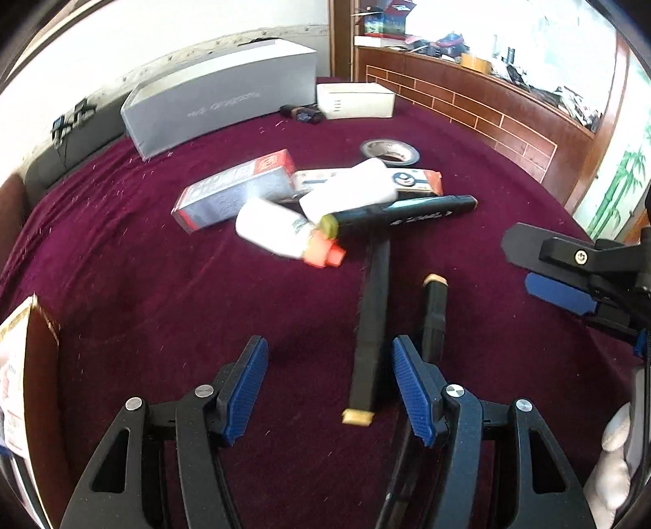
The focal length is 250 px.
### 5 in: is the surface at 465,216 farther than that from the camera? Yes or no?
yes

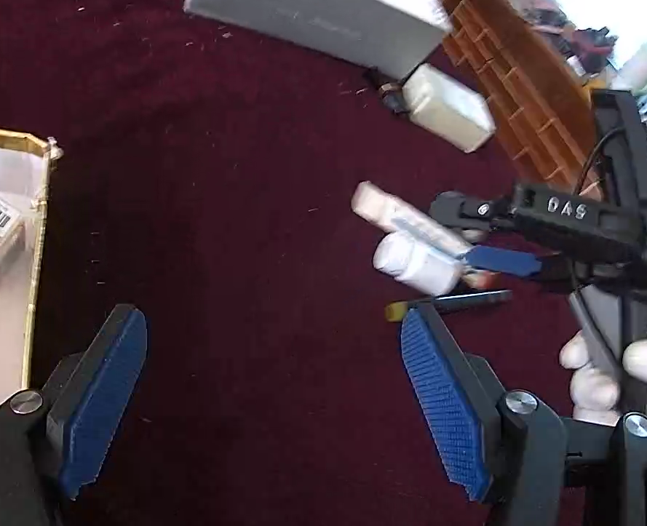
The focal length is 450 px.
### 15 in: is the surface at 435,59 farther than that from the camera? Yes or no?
yes

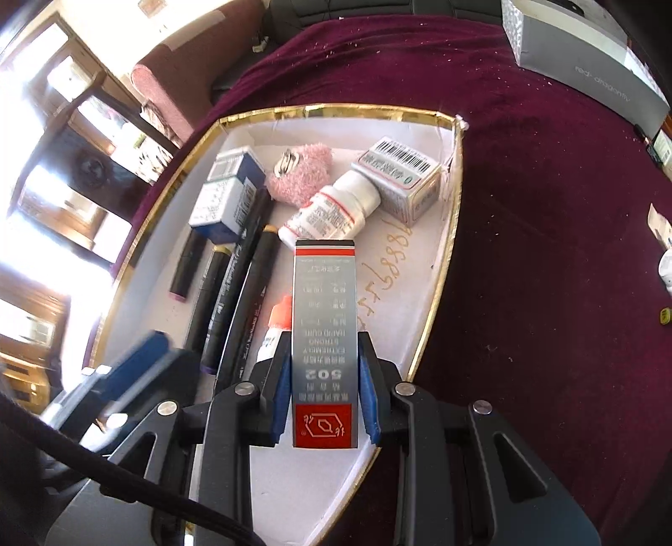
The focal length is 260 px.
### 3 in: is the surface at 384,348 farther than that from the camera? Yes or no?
yes

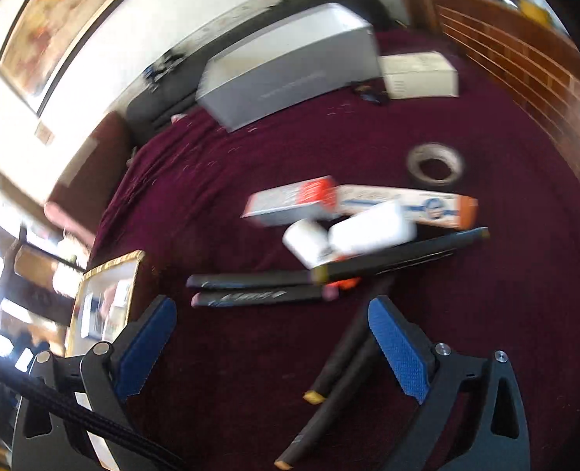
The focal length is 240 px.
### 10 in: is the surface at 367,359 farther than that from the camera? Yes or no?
no

